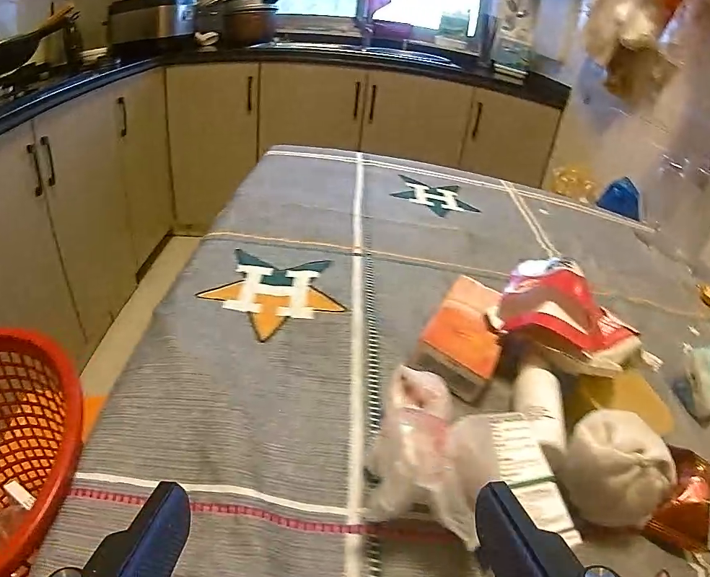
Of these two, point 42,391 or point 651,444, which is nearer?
point 651,444

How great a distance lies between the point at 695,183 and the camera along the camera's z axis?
18.42 inches

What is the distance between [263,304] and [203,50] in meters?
1.55

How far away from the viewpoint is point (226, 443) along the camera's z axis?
8.08 inches

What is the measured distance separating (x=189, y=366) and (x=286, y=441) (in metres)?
0.08

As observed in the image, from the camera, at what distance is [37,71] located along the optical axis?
121.8 cm

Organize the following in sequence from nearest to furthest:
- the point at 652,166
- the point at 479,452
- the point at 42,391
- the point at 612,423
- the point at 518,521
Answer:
the point at 518,521 → the point at 479,452 → the point at 612,423 → the point at 42,391 → the point at 652,166

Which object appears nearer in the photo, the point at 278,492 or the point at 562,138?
the point at 278,492

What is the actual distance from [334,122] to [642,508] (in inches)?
60.31

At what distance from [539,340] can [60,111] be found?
113.6 centimetres

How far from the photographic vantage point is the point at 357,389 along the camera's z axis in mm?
251

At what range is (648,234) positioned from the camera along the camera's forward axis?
581mm

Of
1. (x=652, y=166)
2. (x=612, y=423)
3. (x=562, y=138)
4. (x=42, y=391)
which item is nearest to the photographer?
(x=612, y=423)

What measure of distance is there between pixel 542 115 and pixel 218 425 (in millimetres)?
1609

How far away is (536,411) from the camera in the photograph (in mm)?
221

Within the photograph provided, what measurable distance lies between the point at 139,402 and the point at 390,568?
0.16 meters

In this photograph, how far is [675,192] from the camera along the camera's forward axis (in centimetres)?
49.7

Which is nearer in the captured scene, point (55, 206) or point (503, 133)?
point (55, 206)

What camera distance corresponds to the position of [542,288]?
27.1 centimetres

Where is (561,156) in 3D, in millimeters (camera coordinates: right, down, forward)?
(730, -498, 1419)

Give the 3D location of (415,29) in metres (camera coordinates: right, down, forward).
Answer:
(0.284, -1.213, 1.795)

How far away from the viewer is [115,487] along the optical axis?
0.17m

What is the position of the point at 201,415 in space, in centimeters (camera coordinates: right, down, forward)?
(-8.1, 6.5, 21.7)
